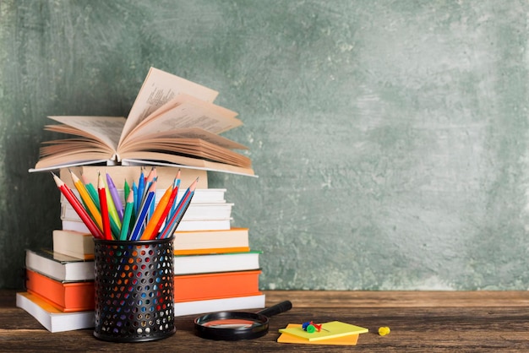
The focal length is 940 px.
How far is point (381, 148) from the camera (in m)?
1.201
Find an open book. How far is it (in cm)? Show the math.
Location: (153, 132)
Endpoints: (43, 143), (241, 123)
Size in the image = sqrt((241 - 43)^2 + (143 - 123)^2) = 199 px
Real size: about 21.8 cm
Distance from the camera = focal length * real size / size in the image = 940 * 21.8 / 199 = 103.0 cm
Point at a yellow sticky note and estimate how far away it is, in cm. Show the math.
Location: (326, 331)
Endpoints: (279, 331), (368, 329)
Size in the image = sqrt((368 - 279)^2 + (331 - 329)^2) = 89 px
Real size: about 8.7 cm
Distance from the camera = focal length * real size / size in the image = 940 * 8.7 / 89 = 91.9 cm
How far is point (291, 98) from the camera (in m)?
1.203
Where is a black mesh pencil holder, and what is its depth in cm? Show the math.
Location: (133, 290)
Endpoints: (133, 341), (135, 241)
Size in the image = sqrt((135 - 133)^2 + (341 - 241)^2) = 100 px
Real size: about 9.5 cm
Distance from the camera = focal length * real size / size in the image = 940 * 9.5 / 100 = 89.3 cm
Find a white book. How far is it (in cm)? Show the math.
Location: (89, 316)
Endpoints: (19, 307), (264, 304)
Size in the image = sqrt((264 - 19)^2 + (307 - 304)^2) = 245 px
Real size: about 25.8 cm
Distance from the camera = focal length * real size / size in the image = 940 * 25.8 / 245 = 99.0 cm
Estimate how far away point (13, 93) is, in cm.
119.6
